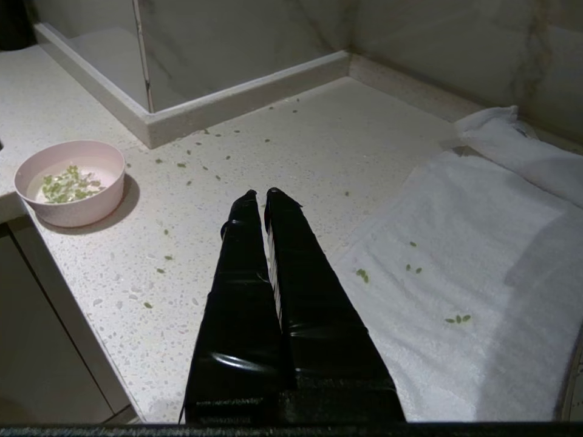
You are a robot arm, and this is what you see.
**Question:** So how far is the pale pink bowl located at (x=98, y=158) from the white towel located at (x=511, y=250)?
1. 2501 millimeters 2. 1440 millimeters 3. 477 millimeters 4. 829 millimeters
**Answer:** 3

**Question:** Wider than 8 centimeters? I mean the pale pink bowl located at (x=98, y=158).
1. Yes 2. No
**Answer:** 1

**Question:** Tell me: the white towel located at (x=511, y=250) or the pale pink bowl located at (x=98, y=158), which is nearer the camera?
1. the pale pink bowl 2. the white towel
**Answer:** 2

